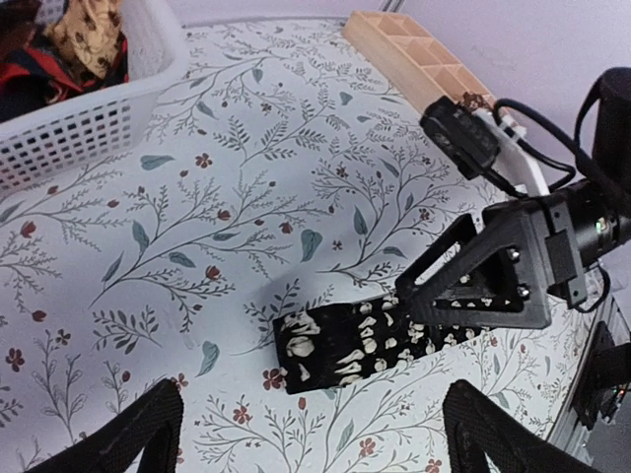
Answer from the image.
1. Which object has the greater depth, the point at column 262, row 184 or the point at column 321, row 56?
the point at column 321, row 56
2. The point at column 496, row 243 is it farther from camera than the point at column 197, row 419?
no
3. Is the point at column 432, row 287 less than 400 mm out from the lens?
yes
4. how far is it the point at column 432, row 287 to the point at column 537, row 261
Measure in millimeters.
~58 mm
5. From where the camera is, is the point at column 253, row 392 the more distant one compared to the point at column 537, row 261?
yes
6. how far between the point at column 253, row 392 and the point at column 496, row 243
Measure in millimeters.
~188 mm
